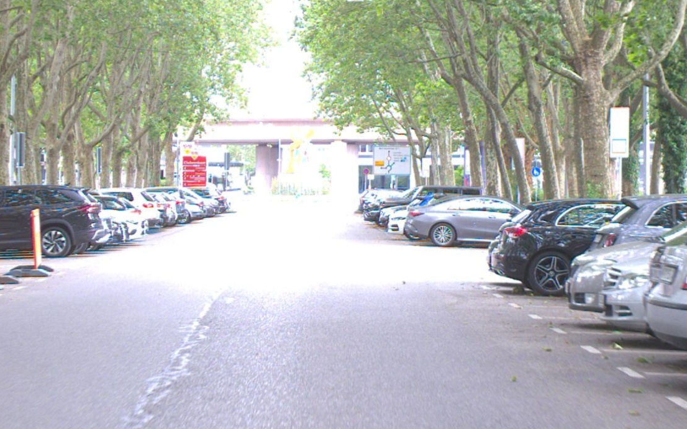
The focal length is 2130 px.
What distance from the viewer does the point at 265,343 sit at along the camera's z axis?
20.8 metres

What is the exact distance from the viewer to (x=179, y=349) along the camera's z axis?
19904mm

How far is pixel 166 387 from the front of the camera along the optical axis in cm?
1597

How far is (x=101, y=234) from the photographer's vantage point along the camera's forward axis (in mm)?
47494

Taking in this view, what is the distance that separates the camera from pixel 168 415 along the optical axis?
45.9ft

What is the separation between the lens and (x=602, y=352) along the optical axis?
19990 mm
